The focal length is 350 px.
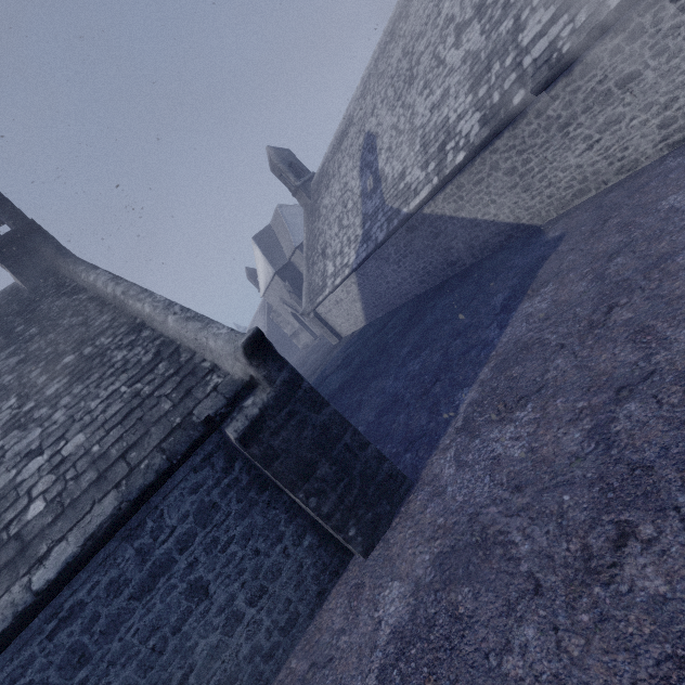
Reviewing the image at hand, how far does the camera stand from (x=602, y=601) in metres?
2.52

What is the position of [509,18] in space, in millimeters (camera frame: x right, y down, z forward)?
(4101, -7924, 8478)

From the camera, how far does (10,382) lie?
20.6ft

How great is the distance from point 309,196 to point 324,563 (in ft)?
78.2

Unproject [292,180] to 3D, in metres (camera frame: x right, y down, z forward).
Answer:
(-3.55, -11.44, 24.42)

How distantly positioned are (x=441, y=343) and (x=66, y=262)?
32.4 feet

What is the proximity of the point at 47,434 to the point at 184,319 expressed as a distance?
2.56 metres

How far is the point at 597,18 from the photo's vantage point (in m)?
6.49

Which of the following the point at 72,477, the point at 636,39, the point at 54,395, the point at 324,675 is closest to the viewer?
the point at 324,675

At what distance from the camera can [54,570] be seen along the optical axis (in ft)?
12.1

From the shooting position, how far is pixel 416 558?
4117 millimetres

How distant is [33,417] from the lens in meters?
5.48

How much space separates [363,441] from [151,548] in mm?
2954

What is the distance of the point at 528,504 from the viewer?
3547mm

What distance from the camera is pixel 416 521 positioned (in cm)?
459

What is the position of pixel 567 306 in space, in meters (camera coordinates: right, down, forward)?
(3.73, -0.60, 5.76)

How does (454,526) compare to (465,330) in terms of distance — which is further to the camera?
(465,330)

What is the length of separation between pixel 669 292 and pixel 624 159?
5.43 meters

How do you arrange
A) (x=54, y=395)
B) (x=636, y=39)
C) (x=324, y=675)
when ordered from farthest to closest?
(x=636, y=39) > (x=54, y=395) > (x=324, y=675)

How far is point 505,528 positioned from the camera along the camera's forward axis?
354 centimetres

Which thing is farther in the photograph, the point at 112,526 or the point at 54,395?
the point at 54,395

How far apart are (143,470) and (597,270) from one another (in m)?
7.50

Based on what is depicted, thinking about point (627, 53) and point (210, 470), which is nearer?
point (210, 470)
